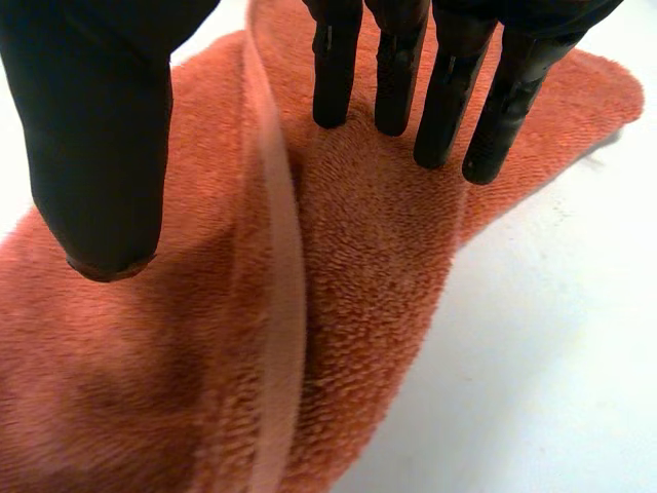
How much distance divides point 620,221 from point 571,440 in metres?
0.14

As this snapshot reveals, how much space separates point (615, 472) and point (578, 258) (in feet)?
0.32

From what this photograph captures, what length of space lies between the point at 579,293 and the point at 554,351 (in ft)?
0.13

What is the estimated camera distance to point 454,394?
15.2cm

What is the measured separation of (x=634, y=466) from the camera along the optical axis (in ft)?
0.51

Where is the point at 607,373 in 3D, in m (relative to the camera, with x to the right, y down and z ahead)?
(0.123, 0.057, 0.174)

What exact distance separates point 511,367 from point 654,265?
12.6cm

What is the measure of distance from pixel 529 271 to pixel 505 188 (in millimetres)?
44

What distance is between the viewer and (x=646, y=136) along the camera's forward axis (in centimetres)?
29.5

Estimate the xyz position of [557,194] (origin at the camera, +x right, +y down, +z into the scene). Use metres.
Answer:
(0.132, -0.028, 0.228)

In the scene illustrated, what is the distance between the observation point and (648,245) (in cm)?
22.8

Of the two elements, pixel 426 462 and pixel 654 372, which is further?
pixel 654 372

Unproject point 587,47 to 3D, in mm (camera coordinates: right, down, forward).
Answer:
(230, -171, 350)

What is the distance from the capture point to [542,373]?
0.17 m

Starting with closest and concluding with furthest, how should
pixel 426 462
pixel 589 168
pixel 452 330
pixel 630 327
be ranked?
pixel 426 462 < pixel 452 330 < pixel 630 327 < pixel 589 168

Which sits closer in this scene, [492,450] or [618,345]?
[492,450]

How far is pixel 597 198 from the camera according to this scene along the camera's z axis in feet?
0.78

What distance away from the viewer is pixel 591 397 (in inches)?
6.53

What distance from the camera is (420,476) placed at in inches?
5.39

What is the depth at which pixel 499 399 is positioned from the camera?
155 millimetres

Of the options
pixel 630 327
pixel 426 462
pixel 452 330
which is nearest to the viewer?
pixel 426 462

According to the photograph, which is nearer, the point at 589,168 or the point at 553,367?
the point at 553,367

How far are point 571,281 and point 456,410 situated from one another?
9.6 cm
